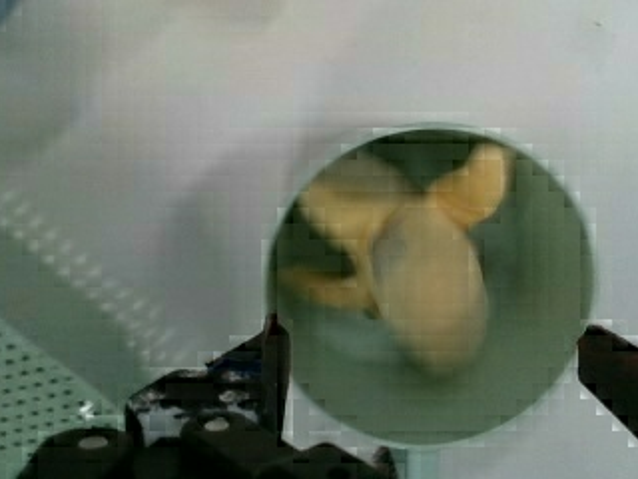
Given 10 centimeters, is the spot at (x=164, y=314) nearer the camera than that? Answer yes or no.
no
depth from camera for the spot at (x=230, y=328)
about 27.5 centimeters
How much distance separates the camera from the spot at (x=437, y=100)?
about 28.2 centimeters
how about the spot at (x=200, y=266), is it farther than 47 centimeters from the camera
Answer yes or no.
no
